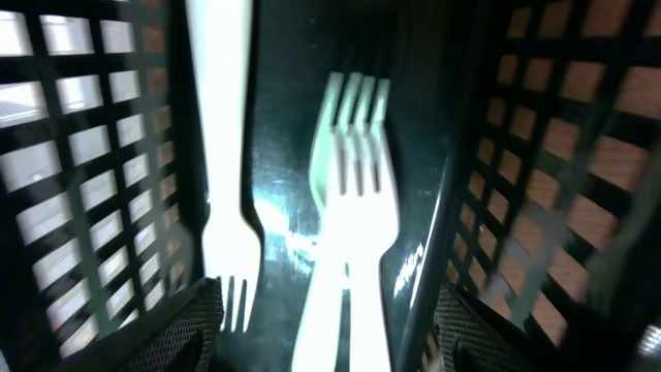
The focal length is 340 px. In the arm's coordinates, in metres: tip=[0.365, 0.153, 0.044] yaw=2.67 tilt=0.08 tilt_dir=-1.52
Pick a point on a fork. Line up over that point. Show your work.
Fork: at (219, 22)
Going straight down, the gripper lands at: (332, 227)
Offset right in the image: about -0.040 m
Offset up in the image: about 0.077 m
Image right, in the arm's axes = (cos(yaw), sin(yaw)) = (cos(2.67), sin(2.67)) = (-0.891, 0.454)
Image up, in the arm's axes = (-sin(yaw), cos(yaw)) = (-0.454, -0.891)
Move = offset right * image right + offset up * image up = -0.040 * (-0.891, 0.454) + 0.077 * (-0.454, -0.891) = (0.001, -0.087) m
Goal = tip + move = (0.365, 0.153) + (0.001, -0.087) = (0.366, 0.066) m
Length of the move = sqrt(0.001^2 + (-0.087)^2) = 0.087 m
Lined up before the move (within 0.02 m)? 0.087 >= 0.02, so no
